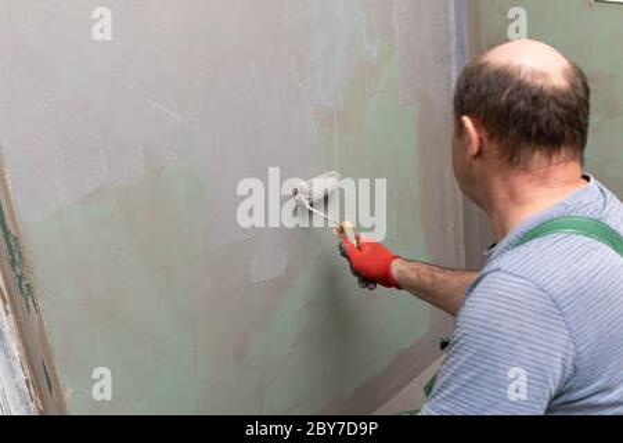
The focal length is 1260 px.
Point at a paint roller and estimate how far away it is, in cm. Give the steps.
Position in the image: (317, 195)
Endpoints: (312, 179), (373, 290)
Size in pixels = √((373 − 312)² + (290 − 179)²) = 127 px
Physical size ≈ 22.7 cm
Depth = focal length × physical size / size in pixels = 1260 × 22.7 / 127 = 225.2 cm
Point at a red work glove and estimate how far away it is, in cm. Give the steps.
Position in the image: (370, 260)
Endpoints: (342, 240), (398, 285)
Size in pixels = √((398 − 342)² + (285 − 240)²) = 72 px
Physical size ≈ 13.2 cm
Depth = focal length × physical size / size in pixels = 1260 × 13.2 / 72 = 231.0 cm
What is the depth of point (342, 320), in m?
2.486
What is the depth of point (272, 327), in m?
2.291
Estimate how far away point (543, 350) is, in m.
1.670
